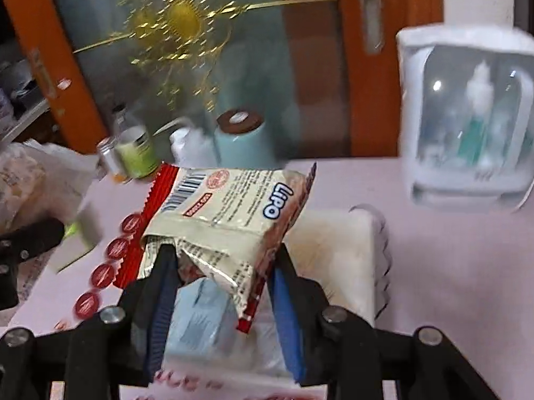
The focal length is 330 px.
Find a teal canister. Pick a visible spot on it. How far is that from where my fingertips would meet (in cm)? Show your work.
Where the fingertips would meet: at (224, 257), depth ≈ 12.9 cm
Teal canister: at (242, 138), depth ≈ 58.8 cm
Forward = object depth - fingertip depth = 58.8 - 12.9 = 45.9 cm
Right of the fingertips ≈ 3.7 cm
Down from the fingertips ≈ -8.9 cm
Total distance = √(forward² + right² + down²) = √(45.9² + 3.7² + (-8.9)²) = 46.9 cm
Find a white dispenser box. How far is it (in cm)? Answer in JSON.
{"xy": [479, 90], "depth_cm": 35.8}
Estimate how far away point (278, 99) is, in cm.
67.2
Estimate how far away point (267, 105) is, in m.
0.686
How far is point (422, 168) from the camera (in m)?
0.422
